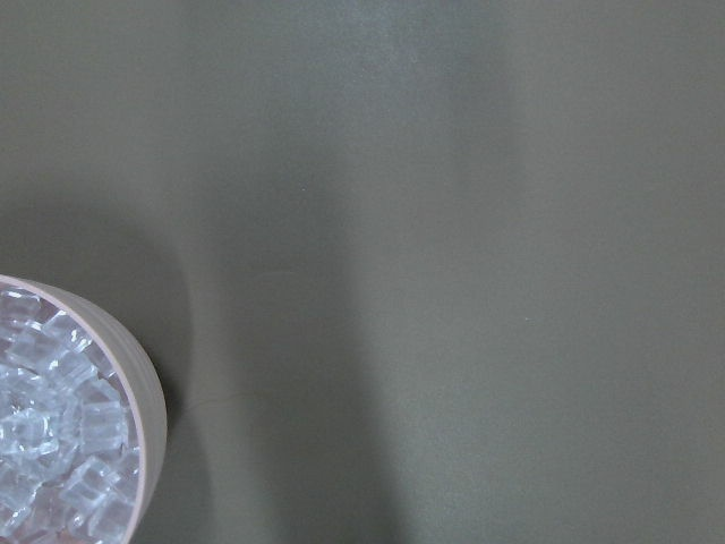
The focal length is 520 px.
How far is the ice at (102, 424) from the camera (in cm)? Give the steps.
True size ≈ 2.9 cm
Endpoints: (99, 404), (106, 450)
Size in the image = √((106 - 99)² + (450 - 404)²) = 47 px
Depth = focal length × true size / size in the image = 520 × 2.9 / 47 = 32.1 cm
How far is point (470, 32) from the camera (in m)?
0.35
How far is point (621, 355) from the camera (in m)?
0.35
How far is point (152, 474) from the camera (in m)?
0.30
